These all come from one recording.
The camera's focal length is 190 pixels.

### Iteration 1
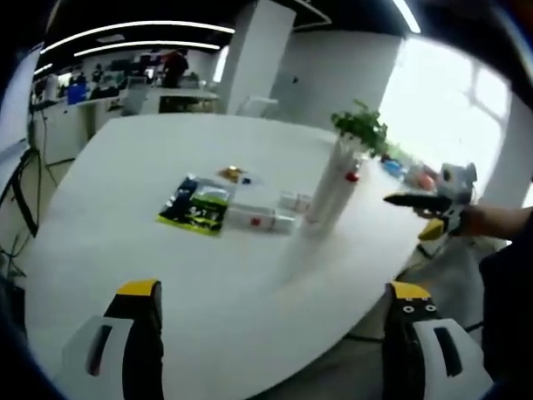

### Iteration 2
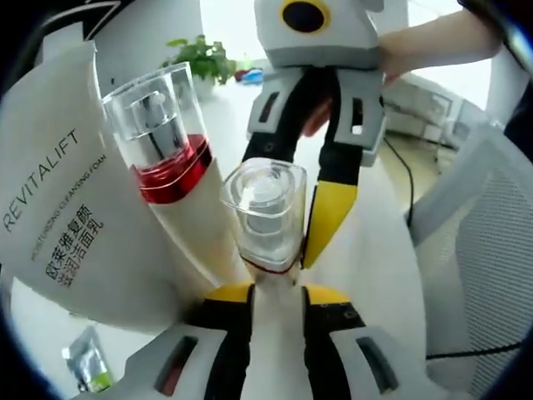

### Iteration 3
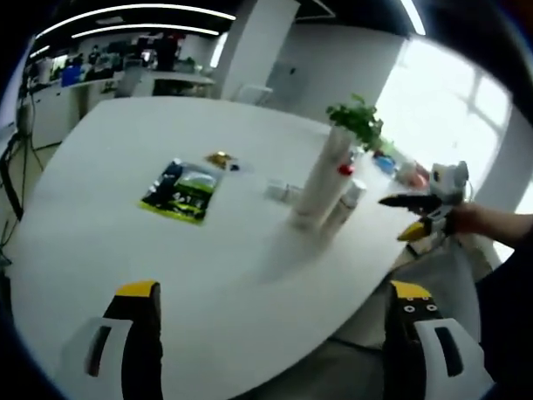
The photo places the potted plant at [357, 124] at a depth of 0.862 m.
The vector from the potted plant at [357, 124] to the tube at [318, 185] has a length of 0.809 m.
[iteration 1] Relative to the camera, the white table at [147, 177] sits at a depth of 0.372 m.
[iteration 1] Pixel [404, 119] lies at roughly 1.729 m from the camera.
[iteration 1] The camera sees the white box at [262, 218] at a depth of 0.319 m.
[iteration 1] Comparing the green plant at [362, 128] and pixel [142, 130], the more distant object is the green plant at [362, 128].
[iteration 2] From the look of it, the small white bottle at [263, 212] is 0.063 m from the camera.
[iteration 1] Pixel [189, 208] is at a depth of 0.321 m.
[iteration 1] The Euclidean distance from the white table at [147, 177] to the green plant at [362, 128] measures 1.015 m.
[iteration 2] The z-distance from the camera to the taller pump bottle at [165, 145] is 0.064 m.
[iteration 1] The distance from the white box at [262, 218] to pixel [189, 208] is 0.134 m.
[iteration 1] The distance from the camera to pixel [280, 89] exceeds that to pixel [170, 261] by 3.087 m.
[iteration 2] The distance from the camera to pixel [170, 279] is 0.065 m.
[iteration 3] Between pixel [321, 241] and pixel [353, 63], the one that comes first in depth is pixel [321, 241].
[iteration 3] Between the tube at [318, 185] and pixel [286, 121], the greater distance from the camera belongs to pixel [286, 121].
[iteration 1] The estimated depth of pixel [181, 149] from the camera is 0.525 m.
